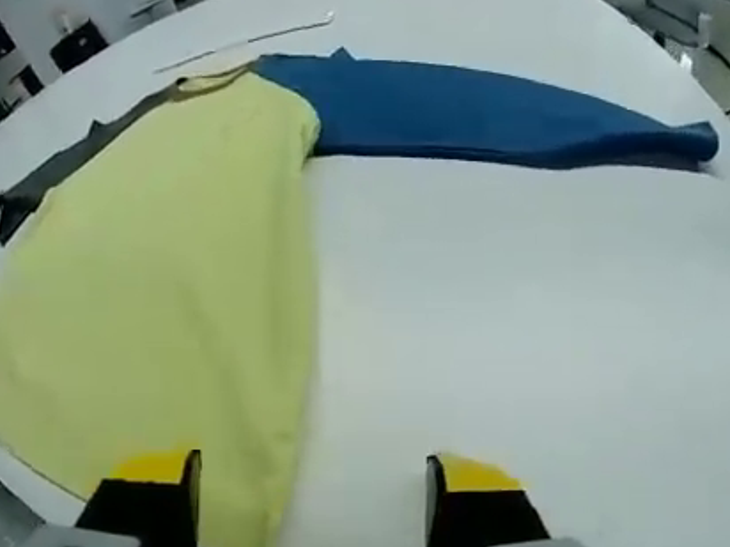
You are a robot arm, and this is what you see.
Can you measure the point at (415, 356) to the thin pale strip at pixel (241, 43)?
501 millimetres

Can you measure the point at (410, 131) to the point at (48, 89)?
1487 millimetres

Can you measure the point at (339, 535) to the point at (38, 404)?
208 millimetres

